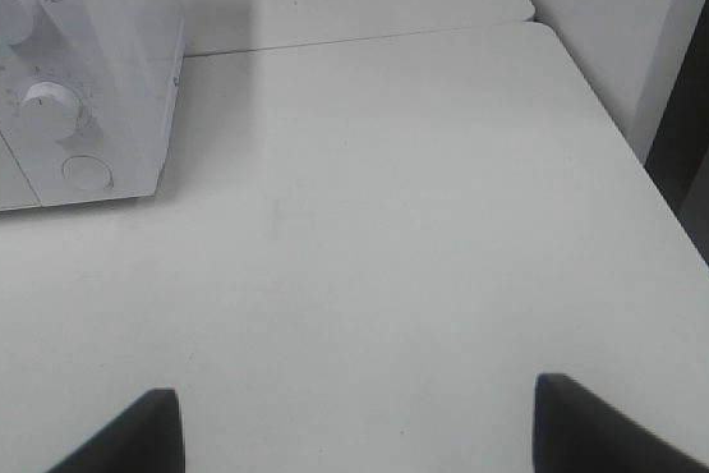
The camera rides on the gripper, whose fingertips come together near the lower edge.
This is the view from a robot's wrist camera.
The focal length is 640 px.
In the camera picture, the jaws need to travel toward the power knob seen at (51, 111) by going up.
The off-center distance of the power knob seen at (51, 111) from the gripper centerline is 0.202 m to the left.
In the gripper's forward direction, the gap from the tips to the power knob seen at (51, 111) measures 0.361 m.
